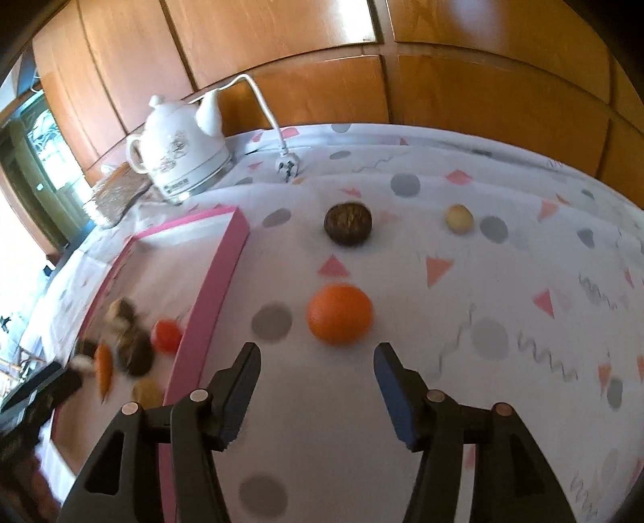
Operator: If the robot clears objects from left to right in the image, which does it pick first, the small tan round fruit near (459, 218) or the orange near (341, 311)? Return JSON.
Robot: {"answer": "the orange"}
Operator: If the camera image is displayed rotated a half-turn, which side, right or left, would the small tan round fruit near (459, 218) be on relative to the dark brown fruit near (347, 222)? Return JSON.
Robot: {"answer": "left"}
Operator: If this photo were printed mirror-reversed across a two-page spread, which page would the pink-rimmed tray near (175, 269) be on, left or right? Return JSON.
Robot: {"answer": "right"}
